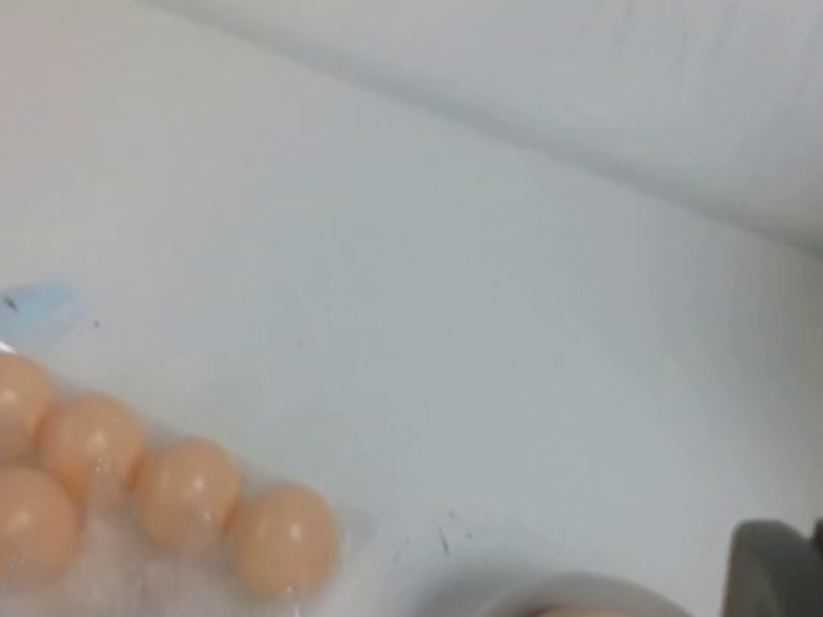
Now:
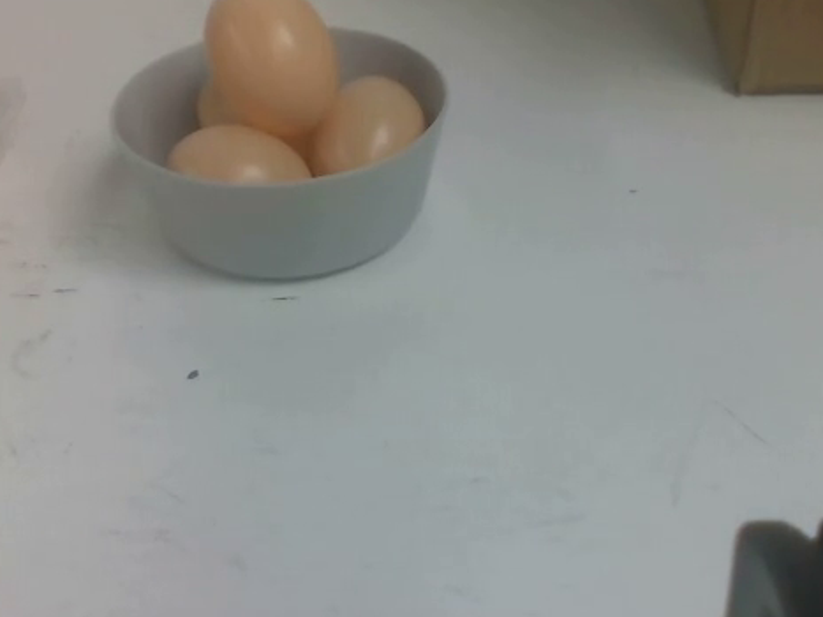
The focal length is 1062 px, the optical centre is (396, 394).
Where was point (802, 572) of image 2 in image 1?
on the gripper
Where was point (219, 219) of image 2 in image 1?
out of view
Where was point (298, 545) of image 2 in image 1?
out of view
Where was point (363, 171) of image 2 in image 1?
out of view
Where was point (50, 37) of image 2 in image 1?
[409, 378]
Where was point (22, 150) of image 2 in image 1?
[351, 551]
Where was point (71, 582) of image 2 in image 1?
out of view
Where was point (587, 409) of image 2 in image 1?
out of view
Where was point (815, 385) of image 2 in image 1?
out of view
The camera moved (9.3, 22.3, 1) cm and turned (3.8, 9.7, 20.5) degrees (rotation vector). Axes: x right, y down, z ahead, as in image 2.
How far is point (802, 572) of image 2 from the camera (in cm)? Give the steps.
Same point in image 1: it moves with the camera, so can't triangulate
Depth by eye ~ 10.0 cm
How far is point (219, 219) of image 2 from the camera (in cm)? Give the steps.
Same point in image 1: out of view, so can't triangulate
Depth by eye ~ 35.5 cm
